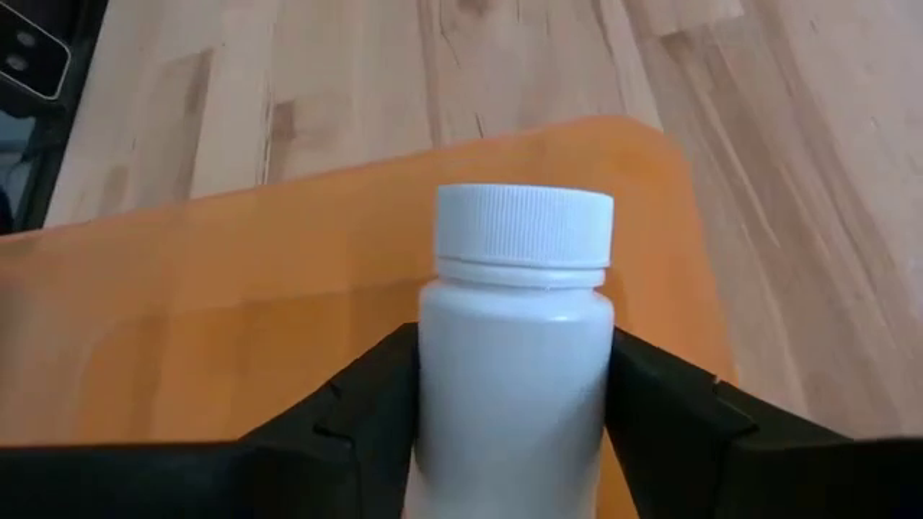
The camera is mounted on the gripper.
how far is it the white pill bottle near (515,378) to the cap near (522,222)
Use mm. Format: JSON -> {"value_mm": 27}
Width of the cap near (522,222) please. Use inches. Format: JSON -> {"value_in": 0.6}
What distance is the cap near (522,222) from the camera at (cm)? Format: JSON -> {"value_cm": 8.1}
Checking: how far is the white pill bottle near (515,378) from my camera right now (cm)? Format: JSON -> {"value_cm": 8.0}
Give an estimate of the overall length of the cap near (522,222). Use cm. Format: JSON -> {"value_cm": 3.3}
